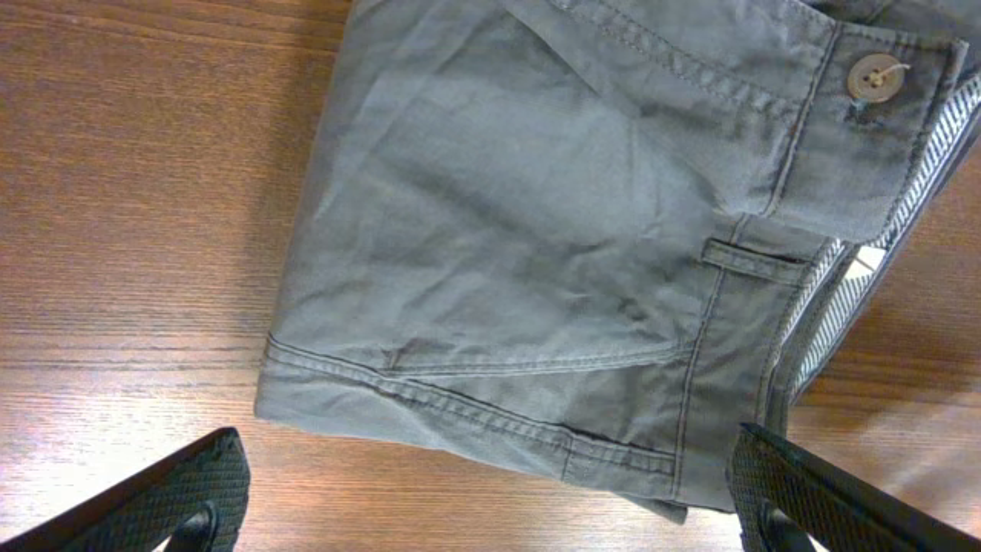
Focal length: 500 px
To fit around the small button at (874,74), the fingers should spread 1.6 cm.
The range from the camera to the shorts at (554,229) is 22.3 cm.
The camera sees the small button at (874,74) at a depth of 16.3 cm.
